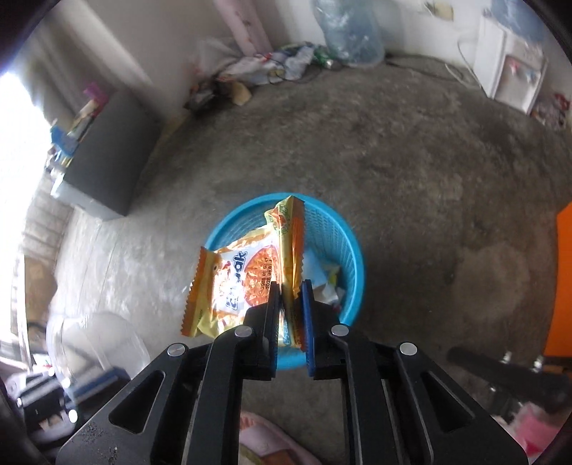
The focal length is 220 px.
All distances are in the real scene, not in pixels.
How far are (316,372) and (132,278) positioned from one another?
2.862ft

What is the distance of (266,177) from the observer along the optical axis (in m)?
0.611

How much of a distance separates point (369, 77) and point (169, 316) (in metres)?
1.088

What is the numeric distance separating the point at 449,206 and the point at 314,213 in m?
0.363

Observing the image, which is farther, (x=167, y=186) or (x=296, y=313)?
(x=167, y=186)

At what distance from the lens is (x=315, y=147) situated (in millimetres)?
596

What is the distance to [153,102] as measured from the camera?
2.714 ft

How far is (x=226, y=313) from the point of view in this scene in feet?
0.418

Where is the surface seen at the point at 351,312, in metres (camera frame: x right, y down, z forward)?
(0.068, 0.088, 0.240)

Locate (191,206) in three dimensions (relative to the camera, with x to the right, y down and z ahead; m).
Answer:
(-0.333, -0.099, 0.673)

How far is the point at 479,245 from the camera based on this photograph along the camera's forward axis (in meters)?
0.372

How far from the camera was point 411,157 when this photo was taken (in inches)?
19.52

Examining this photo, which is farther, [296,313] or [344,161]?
[344,161]

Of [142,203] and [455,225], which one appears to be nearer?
[455,225]

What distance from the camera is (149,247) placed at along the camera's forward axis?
683mm

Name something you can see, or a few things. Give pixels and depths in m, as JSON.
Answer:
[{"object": "yellow-orange Enaak snack wrapper", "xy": [243, 279], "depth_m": 0.135}]

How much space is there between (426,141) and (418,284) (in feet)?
1.299

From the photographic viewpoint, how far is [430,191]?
0.452 metres
